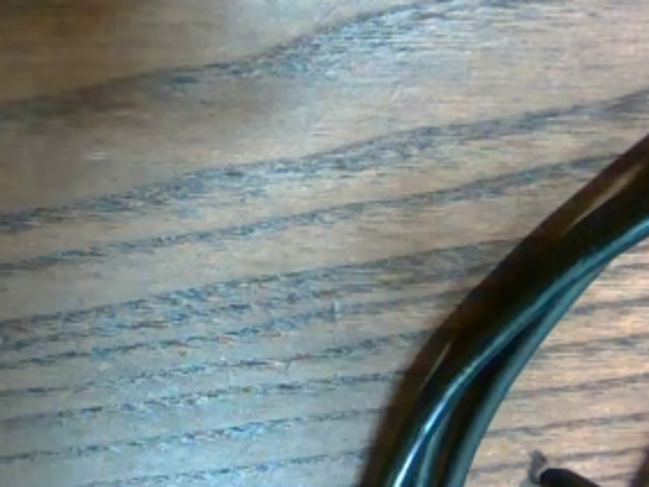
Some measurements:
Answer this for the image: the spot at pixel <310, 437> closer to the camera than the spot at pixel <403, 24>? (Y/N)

N.

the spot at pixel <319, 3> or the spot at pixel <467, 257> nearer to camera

The spot at pixel <319, 3>.

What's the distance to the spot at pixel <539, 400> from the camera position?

13.4 cm.

